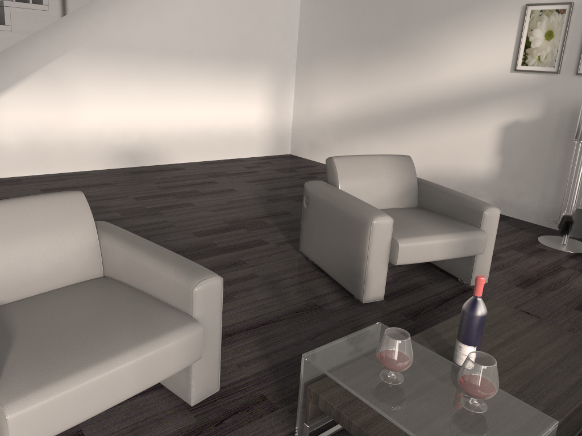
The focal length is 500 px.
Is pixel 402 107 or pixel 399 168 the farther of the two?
pixel 402 107

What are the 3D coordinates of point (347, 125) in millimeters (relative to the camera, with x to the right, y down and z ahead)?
(710, -914, 6321)

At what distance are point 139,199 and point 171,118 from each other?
1684 mm

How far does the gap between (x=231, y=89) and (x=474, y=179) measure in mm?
3141

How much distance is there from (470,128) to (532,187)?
0.84m

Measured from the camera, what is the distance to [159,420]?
1.84m

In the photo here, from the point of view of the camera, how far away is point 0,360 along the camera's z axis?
146 cm

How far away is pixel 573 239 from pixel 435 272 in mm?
1678

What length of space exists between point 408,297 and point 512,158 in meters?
2.45

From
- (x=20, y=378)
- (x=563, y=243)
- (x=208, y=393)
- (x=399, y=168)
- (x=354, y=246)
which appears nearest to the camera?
(x=20, y=378)

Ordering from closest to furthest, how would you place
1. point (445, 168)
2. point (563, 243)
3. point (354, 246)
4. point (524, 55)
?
point (354, 246), point (563, 243), point (524, 55), point (445, 168)

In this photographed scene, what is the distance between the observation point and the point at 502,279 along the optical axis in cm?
334

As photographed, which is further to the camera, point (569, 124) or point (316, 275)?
point (569, 124)

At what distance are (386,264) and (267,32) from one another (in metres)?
4.57

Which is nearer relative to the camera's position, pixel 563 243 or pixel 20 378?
pixel 20 378

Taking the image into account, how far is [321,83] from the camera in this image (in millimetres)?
6592

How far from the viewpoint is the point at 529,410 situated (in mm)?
1495

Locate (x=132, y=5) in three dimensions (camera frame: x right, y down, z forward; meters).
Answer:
(-1.68, -2.05, 5.33)

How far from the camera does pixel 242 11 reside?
619 cm

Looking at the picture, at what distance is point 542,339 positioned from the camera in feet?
6.92

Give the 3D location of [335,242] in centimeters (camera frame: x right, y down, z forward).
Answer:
(26, 26, 301)

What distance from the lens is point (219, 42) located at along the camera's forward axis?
6.10m

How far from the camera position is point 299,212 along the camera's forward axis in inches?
178
